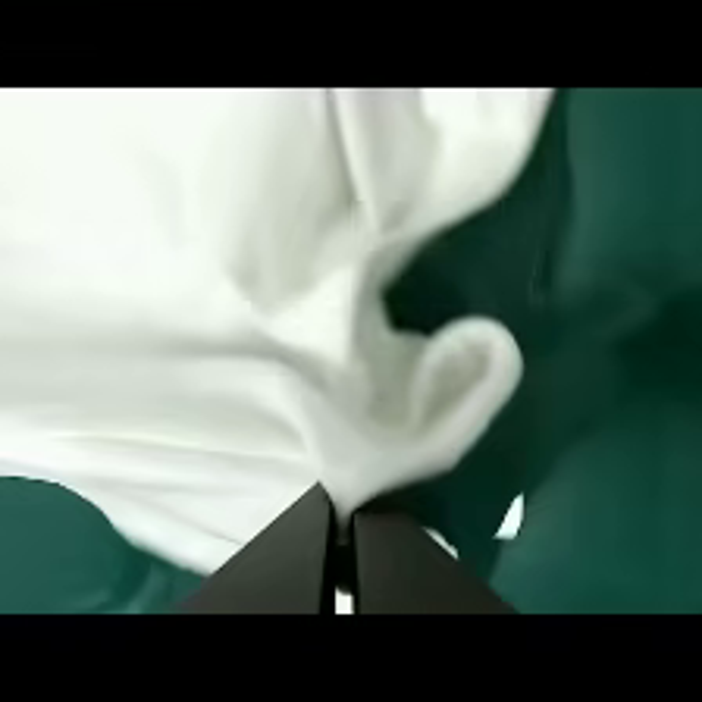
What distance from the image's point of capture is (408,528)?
0.137 metres

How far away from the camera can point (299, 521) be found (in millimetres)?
139
